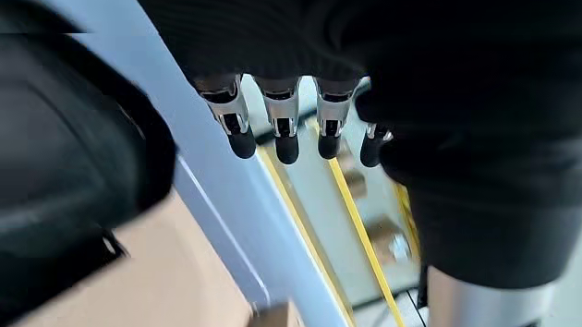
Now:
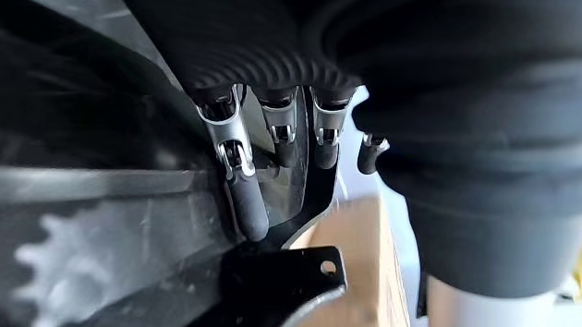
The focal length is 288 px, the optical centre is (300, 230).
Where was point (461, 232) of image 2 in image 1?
on the gripper
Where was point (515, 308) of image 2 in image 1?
on the gripper
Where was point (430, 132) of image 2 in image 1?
on the gripper
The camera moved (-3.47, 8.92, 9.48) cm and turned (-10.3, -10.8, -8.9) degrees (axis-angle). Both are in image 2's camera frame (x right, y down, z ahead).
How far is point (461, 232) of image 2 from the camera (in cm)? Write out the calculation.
In image 1: it moves with the camera, so can't triangulate
Estimated depth ~ 6.2 cm
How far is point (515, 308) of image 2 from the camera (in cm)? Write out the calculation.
In image 1: it moves with the camera, so can't triangulate
Estimated depth ~ 6.2 cm
